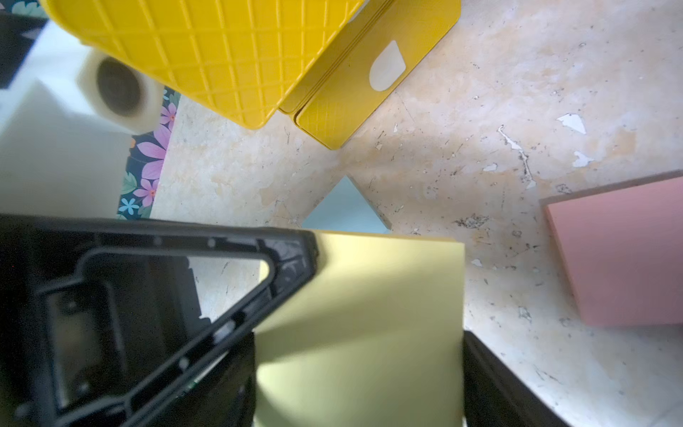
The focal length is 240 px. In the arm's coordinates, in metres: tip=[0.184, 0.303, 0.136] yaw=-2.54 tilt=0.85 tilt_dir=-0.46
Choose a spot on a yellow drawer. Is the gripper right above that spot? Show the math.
Yellow drawer: pixel (413, 24)
Where the gripper would land: (353, 344)
Gap right in the picture ≈ 0.014 m
Gap up in the picture ≈ 0.226 m
Picture right, in the arm's axes = (cos(yaw), sin(yaw)) = (cos(-2.54), sin(-2.54)) = (-0.824, -0.566)
Picture up, in the arm's axes = (-sin(yaw), cos(yaw)) = (0.566, -0.824)
Move = gap right * picture right + gap up * picture up = 0.014 * (-0.824, -0.566) + 0.226 * (0.566, -0.824) = (0.116, -0.194) m
Goal = tip + move = (0.184, 0.303) + (0.116, -0.194) = (0.300, 0.109) m
Length of the move = sqrt(0.116^2 + (-0.194)^2) = 0.226 m
Lined up (within 0.02 m)? 0.226 >= 0.02, so no
